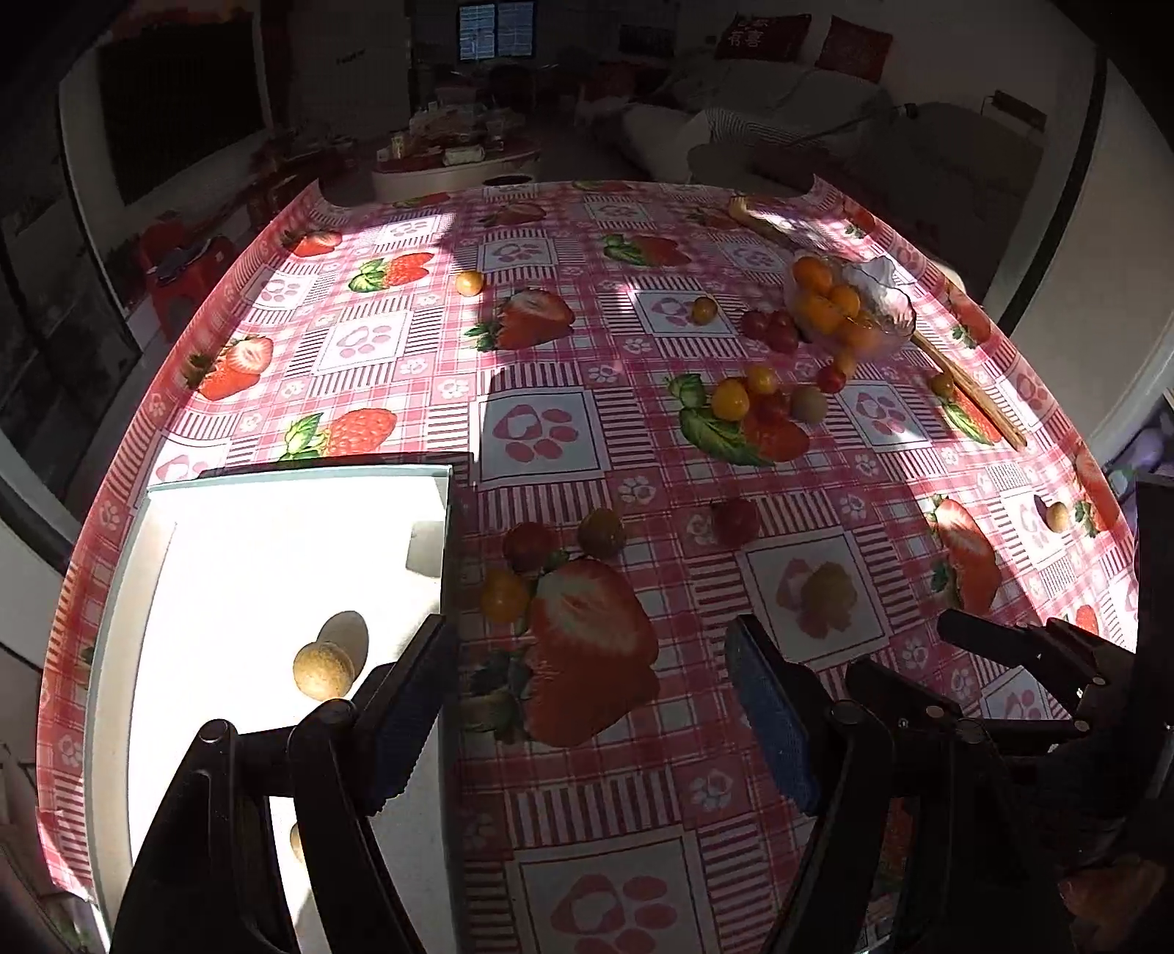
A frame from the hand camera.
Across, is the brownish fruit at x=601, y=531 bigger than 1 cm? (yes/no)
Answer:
Yes
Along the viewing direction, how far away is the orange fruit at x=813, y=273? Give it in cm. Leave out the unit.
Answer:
31.4
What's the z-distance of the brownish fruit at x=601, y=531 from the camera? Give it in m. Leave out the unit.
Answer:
0.203
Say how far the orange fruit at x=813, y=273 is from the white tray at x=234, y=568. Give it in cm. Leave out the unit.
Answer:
46.1
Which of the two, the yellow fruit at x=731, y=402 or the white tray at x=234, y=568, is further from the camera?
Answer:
yellow fruit
